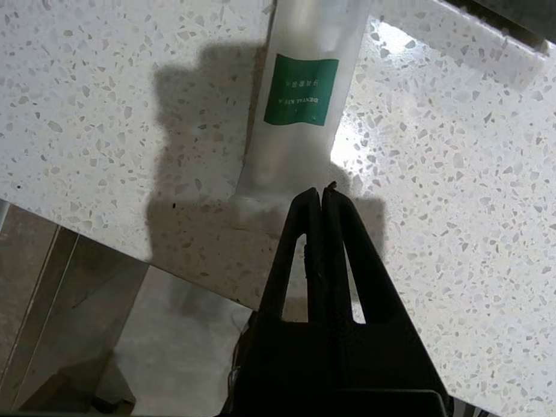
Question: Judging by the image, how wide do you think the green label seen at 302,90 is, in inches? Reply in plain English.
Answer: The green label seen at 302,90: about 1.0 inches.

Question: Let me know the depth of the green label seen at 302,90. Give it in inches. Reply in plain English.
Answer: 6.2 inches.

